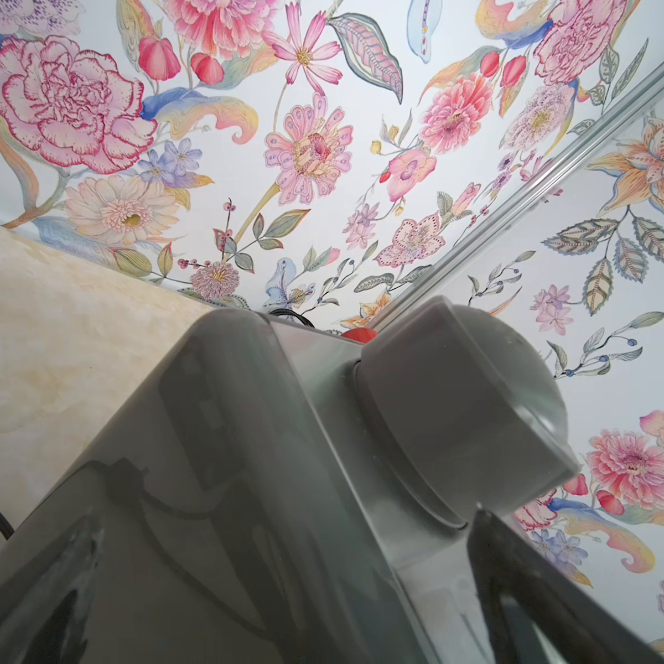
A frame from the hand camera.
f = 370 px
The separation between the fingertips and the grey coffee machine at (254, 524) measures 0.013 meters.
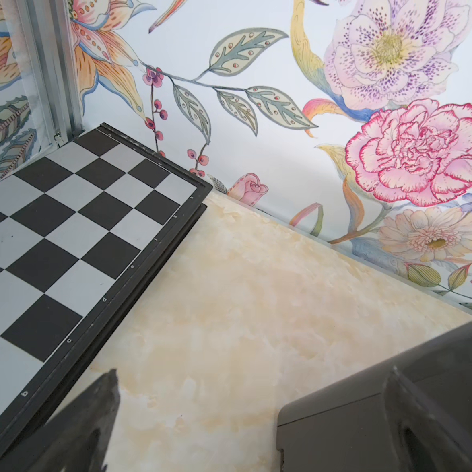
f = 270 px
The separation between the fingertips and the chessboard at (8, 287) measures 0.213 meters.
